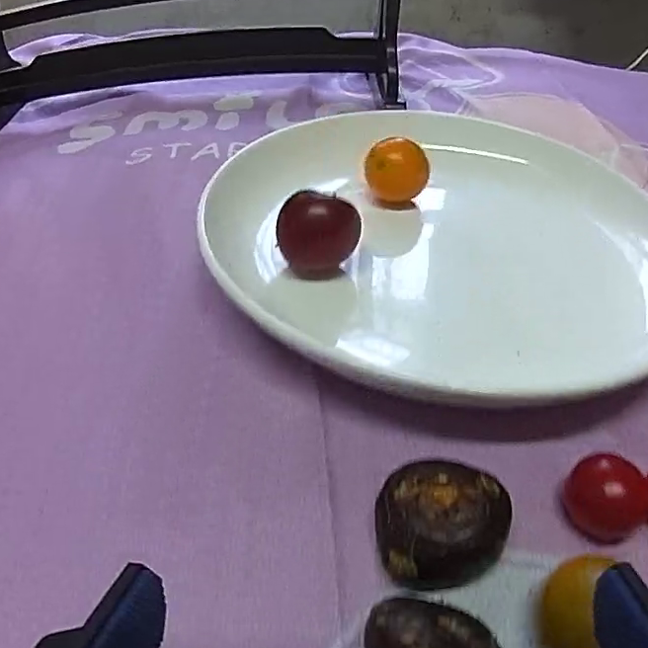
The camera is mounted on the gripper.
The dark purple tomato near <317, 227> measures 4 centimeters across.
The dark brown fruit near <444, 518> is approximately 4 centimeters in width.
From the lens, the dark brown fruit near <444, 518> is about 19 centimeters away.
